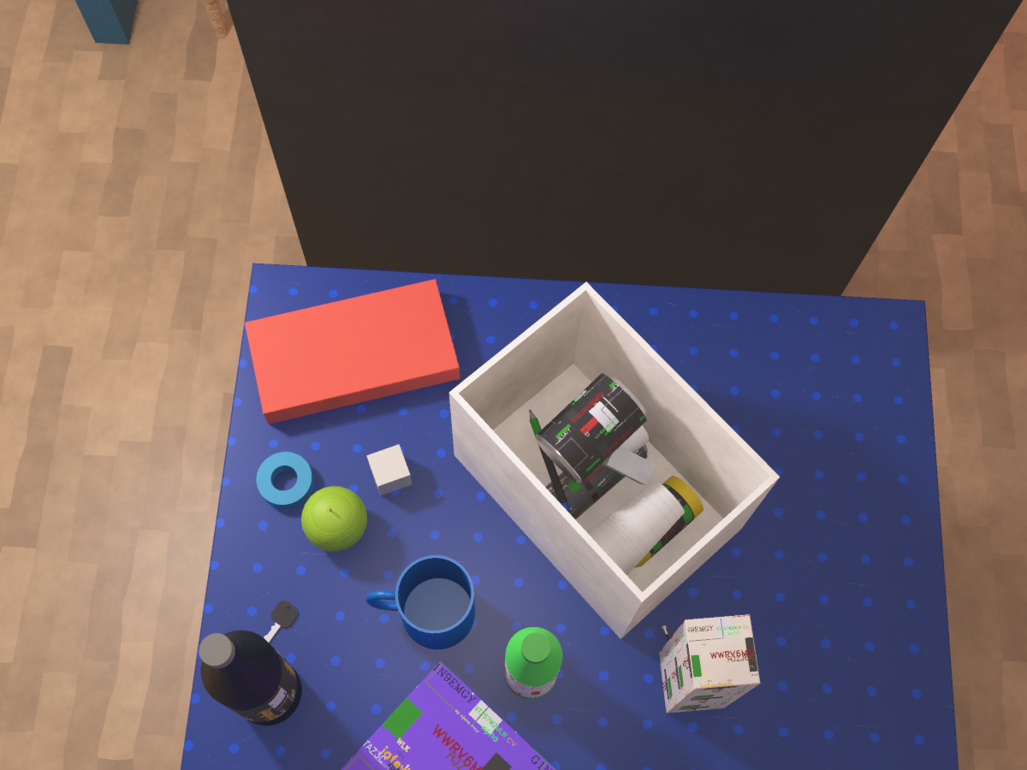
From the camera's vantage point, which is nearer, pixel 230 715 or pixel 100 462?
pixel 230 715

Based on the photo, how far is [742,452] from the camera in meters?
1.331

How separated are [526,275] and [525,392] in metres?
0.600

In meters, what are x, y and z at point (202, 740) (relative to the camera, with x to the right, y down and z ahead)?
(-0.353, 0.403, 1.418)

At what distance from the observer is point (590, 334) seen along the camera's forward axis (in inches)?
57.82

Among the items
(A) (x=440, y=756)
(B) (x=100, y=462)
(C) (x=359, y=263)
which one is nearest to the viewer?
(A) (x=440, y=756)

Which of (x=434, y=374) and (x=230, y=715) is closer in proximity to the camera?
(x=230, y=715)

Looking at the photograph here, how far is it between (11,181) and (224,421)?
26.59 inches

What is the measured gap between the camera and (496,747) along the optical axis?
4.483ft

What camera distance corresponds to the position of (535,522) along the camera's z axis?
142.1cm

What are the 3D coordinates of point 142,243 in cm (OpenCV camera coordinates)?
(-71.6, -27.3, 241.6)

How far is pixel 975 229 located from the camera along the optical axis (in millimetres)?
2460

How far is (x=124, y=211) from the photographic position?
2.440 m

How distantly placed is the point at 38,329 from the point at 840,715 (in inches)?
64.23

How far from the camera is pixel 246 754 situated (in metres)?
1.414

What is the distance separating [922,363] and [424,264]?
843 mm

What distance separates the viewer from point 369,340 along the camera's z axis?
155.6 cm
